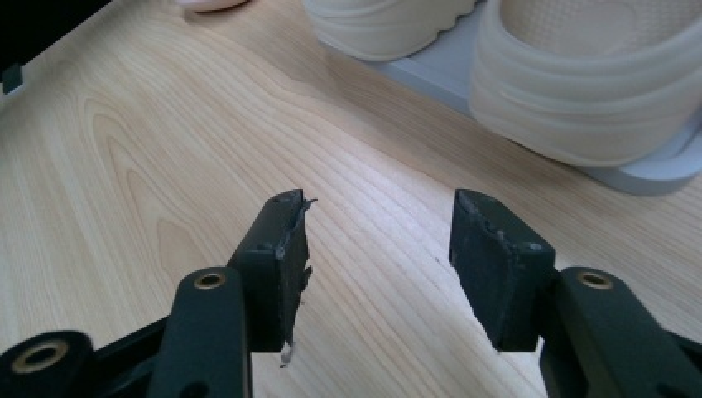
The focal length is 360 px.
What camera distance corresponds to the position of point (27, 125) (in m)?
0.322

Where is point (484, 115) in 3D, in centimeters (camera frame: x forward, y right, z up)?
(15.6, 5.8, 3.6)

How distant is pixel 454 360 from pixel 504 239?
0.088 meters

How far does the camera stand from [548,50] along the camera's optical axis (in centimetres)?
14.8

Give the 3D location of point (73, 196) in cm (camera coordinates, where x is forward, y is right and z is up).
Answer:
(25.7, -19.9, 0.2)

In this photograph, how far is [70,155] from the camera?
28.2 cm

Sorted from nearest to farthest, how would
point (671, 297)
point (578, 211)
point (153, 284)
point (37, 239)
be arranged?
point (671, 297) < point (578, 211) < point (153, 284) < point (37, 239)

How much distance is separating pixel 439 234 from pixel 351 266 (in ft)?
0.145

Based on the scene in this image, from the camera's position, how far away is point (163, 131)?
26.3 centimetres

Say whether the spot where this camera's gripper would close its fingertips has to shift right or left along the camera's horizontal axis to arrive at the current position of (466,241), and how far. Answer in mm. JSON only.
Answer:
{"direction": "right", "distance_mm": 21}

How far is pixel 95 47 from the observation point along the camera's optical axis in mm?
358

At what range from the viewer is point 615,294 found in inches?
2.50

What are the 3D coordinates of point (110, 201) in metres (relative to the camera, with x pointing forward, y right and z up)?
(0.243, -0.163, -0.002)

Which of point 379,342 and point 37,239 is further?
point 37,239

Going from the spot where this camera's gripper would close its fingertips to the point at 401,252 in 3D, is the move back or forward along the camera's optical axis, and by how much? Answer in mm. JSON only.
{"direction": "forward", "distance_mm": 57}

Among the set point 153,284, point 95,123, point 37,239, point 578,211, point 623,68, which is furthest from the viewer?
point 95,123

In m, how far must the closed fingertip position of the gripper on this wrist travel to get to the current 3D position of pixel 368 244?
0.066

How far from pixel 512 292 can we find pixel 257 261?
5.2 cm

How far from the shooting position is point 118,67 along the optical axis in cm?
32.6

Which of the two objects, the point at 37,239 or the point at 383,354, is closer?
the point at 383,354

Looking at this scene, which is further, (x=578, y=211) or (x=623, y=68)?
(x=578, y=211)

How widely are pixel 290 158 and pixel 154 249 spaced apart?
3.81 inches

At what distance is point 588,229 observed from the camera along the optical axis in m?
0.152

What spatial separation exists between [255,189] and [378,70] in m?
0.107

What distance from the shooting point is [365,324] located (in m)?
0.159

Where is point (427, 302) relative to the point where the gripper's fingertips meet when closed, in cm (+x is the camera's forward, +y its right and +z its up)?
(4.3, 2.5, -3.8)

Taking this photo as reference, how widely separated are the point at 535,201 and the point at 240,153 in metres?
0.171
